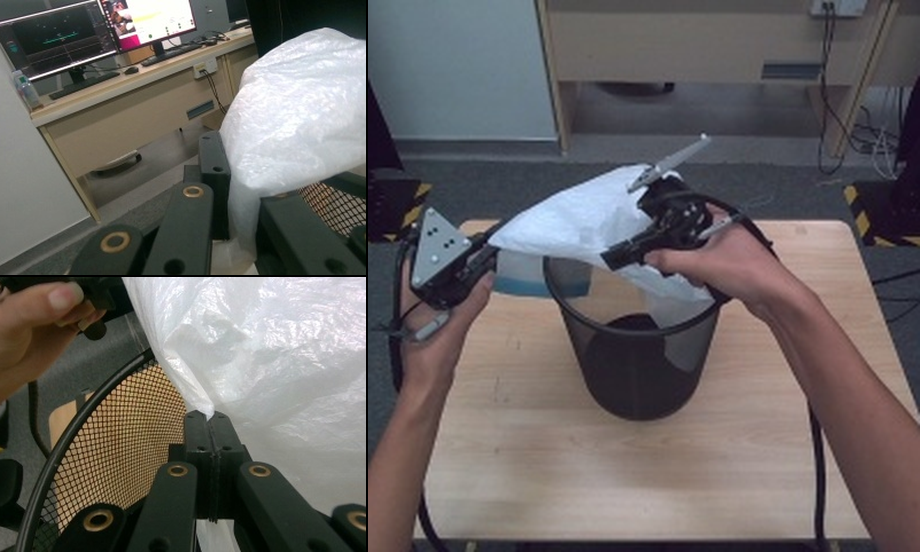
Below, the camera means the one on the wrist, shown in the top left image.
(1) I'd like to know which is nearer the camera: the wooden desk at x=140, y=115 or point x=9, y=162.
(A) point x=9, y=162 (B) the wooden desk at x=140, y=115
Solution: A
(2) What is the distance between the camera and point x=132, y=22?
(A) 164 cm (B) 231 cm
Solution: A
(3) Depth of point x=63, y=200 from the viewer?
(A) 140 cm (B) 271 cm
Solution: A
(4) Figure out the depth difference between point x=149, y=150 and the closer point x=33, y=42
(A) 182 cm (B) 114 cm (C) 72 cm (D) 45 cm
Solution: C
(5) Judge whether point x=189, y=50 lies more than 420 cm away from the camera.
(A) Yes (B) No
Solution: B
